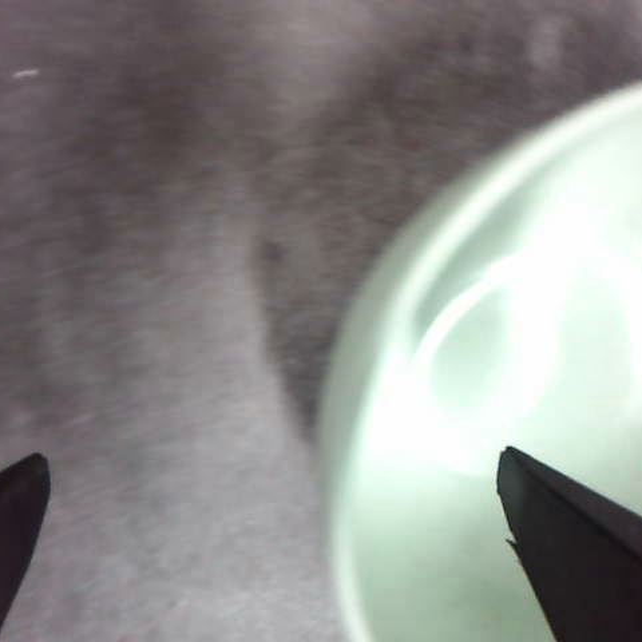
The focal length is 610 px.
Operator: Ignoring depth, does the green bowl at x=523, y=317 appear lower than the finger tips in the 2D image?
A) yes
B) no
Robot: B
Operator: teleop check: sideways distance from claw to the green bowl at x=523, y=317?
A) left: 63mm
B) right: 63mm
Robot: B
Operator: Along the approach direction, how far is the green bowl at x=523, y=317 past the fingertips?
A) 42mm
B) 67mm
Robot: A
